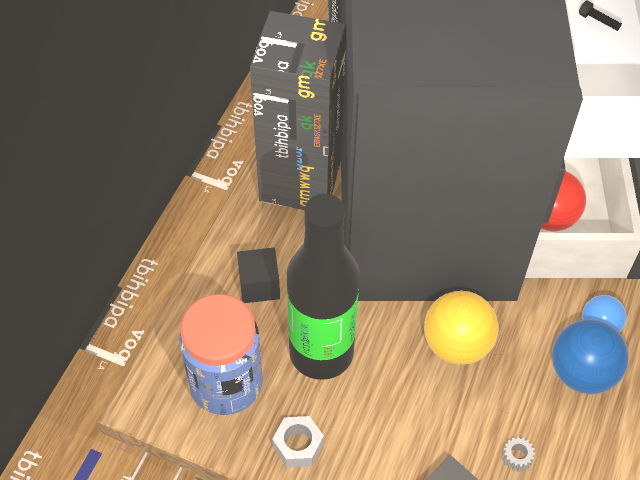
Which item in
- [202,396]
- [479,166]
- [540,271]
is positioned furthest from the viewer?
[540,271]

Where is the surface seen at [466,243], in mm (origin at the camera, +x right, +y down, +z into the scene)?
(128, 3, 953)

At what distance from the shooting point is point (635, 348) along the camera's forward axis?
101.3 centimetres

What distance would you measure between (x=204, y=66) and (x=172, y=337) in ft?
3.15

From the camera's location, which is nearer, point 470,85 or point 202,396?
point 470,85

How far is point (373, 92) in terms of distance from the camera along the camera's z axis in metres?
0.79

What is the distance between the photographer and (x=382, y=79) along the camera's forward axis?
0.80 meters

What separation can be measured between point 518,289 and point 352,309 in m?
0.20

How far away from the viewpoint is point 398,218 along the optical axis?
0.92 m

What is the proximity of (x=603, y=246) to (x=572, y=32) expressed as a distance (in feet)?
0.64

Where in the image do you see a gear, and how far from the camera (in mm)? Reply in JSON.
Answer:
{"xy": [521, 447], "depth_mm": 952}

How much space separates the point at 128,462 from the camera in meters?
1.69

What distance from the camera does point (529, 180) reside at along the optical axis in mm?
874

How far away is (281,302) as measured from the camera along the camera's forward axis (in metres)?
1.04

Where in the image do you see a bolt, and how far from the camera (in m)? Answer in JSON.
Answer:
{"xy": [598, 15], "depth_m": 0.949}

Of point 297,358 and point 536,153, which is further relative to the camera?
point 297,358

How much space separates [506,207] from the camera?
0.91 m

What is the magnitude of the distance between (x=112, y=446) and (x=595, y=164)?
940mm

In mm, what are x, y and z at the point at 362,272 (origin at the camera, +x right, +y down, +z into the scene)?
(39, 30, 994)
